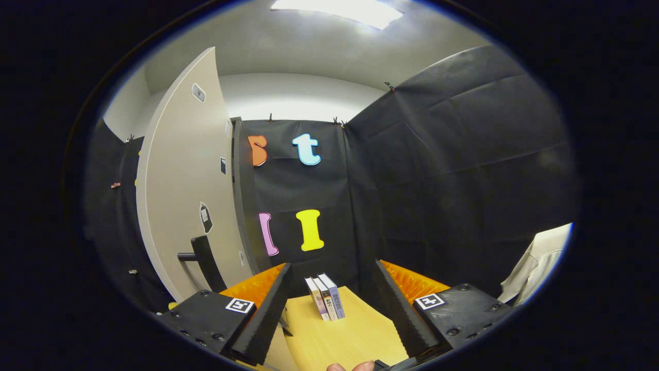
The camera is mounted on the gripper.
Prompt: Who's closer to the camera, pixel x=212, y=120 or pixel x=282, y=261? Reply in plain English.
Response: pixel x=212, y=120

Prompt: Estimate the distance from the camera to pixel x=237, y=202. Measure in millimeters. Reply in plain English.
Response: 135 millimetres from the camera.

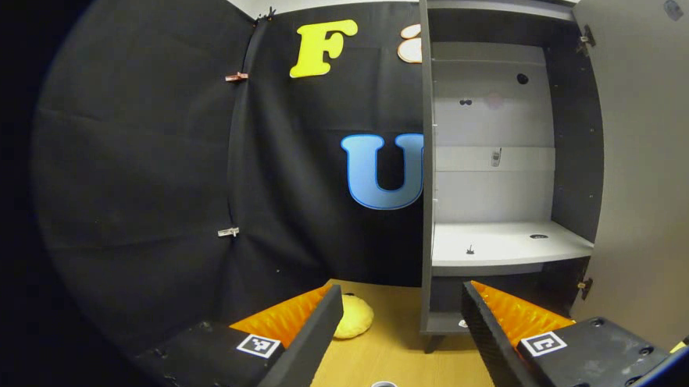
Prompt: Who's closer to the camera, pixel x=304, y=339 or pixel x=255, y=263? Reply in plain English.
Response: pixel x=304, y=339

Prompt: Estimate the distance from the camera to pixel x=344, y=260. Measure in millimeters. Reply in plain English.
Response: 992 millimetres from the camera.

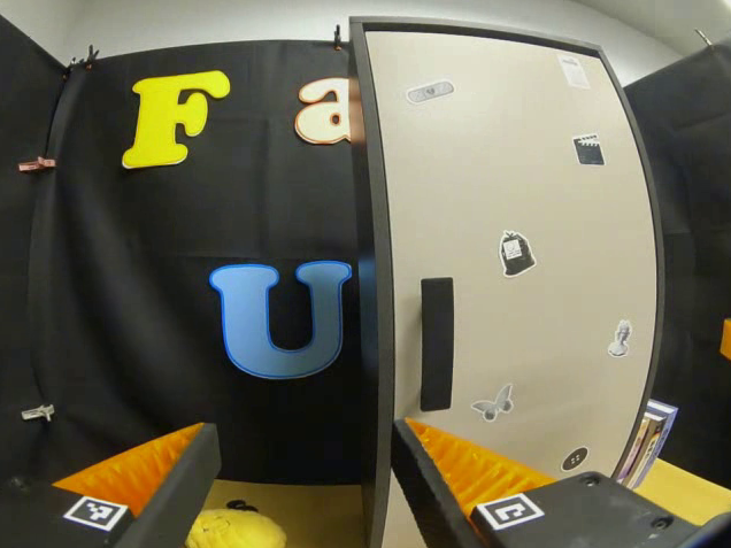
Prompt: Who's closer to the camera, pixel x=237, y=407 or pixel x=300, y=36? Reply in plain English.
Response: pixel x=237, y=407

Prompt: Estimate the distance from the camera to pixel x=302, y=353. Measure in millimeters. Reply in plain English.
Response: 824 millimetres from the camera.

